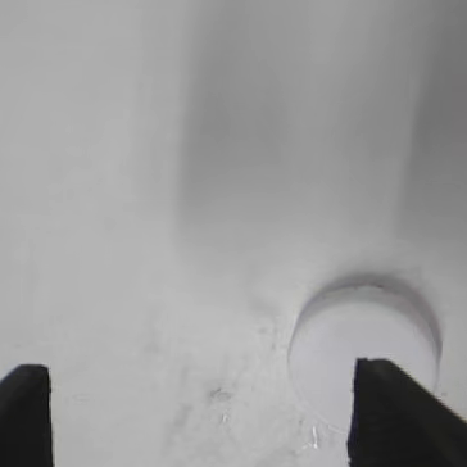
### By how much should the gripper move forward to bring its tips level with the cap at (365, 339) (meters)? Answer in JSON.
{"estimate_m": 0.052}

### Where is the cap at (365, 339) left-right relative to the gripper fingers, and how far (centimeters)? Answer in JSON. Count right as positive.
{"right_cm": 4.6}

